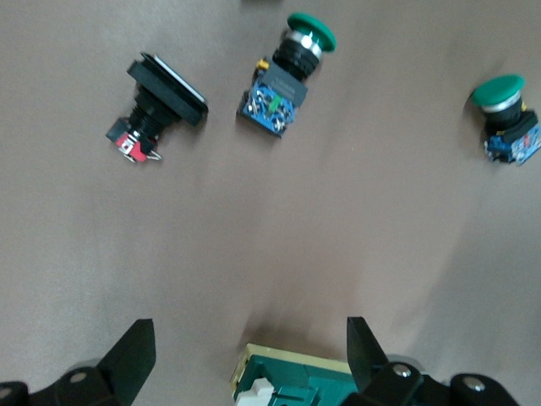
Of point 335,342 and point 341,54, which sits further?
point 335,342

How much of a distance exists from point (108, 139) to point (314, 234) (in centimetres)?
17.6

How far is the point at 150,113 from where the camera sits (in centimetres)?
20.2

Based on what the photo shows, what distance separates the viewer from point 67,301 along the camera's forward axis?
239 millimetres

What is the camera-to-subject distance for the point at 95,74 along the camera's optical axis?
0.690 ft

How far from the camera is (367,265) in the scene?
0.31m

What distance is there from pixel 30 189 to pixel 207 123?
4.94 inches

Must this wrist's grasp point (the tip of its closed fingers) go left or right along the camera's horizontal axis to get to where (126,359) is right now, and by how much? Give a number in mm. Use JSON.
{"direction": "left", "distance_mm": 44}

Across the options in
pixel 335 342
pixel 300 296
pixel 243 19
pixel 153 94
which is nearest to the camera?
pixel 153 94

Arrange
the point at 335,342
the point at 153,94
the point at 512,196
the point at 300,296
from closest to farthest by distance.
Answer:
1. the point at 153,94
2. the point at 300,296
3. the point at 335,342
4. the point at 512,196

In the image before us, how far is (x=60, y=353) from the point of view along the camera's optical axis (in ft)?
0.81

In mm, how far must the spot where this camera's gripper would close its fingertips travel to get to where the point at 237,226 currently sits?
109

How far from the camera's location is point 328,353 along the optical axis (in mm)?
321

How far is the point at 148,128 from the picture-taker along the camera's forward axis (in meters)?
0.21

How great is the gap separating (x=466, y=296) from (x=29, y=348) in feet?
1.35

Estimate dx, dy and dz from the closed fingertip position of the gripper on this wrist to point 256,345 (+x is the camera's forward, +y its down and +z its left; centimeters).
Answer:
(13.0, 6.7, 0.4)

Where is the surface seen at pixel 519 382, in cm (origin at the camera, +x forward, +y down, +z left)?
(42.2, 23.2, -32.1)

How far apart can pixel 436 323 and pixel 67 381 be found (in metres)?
0.36

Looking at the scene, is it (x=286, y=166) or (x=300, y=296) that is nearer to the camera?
(x=286, y=166)

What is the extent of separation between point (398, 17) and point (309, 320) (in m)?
0.27

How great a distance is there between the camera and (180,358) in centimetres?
27.6

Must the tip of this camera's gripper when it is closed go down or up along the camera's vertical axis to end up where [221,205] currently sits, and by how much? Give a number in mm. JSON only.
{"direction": "up", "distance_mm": 59}

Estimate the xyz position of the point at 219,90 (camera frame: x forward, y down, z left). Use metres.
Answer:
(0.234, -0.081, 0.038)

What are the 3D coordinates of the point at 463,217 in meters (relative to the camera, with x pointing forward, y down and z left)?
(0.329, 0.014, -0.194)

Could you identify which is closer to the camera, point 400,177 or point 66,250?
point 66,250

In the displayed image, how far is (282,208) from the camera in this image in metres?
0.27

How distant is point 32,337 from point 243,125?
0.722 feet
